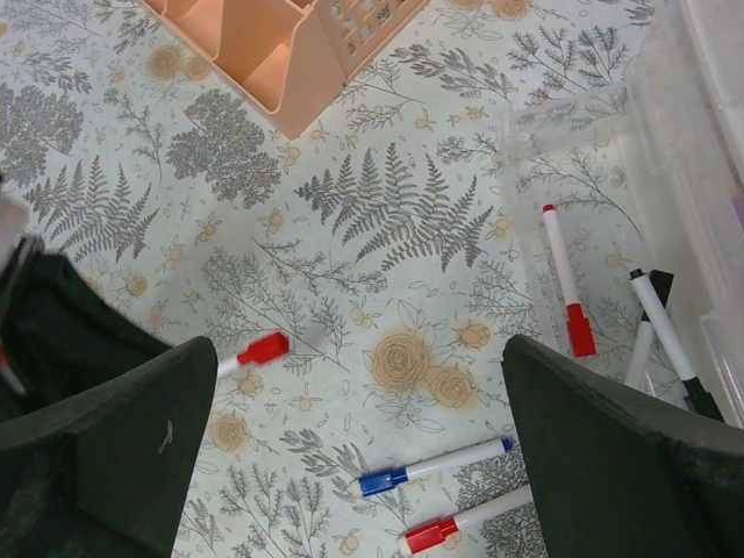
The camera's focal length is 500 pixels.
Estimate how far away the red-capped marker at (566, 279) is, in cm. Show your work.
Real size ≈ 10.3 cm
Endpoints: (548, 205), (586, 355)
Size in the image = √((586 − 548)² + (355 − 205)²) = 155 px
Depth = focal length × real size / size in the image = 500 × 10.3 / 155 = 33.2 cm
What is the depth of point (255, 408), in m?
0.382
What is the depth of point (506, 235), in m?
0.365
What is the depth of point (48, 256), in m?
0.268
